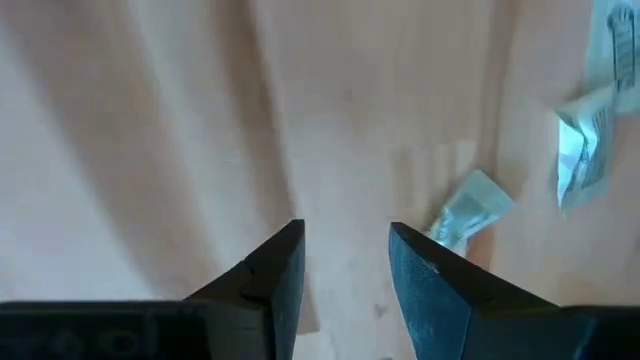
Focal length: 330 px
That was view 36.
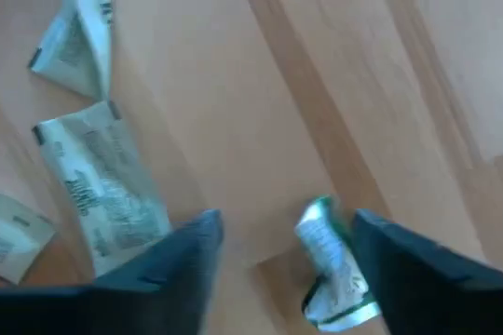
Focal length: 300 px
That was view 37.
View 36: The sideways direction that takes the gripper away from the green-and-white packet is left.
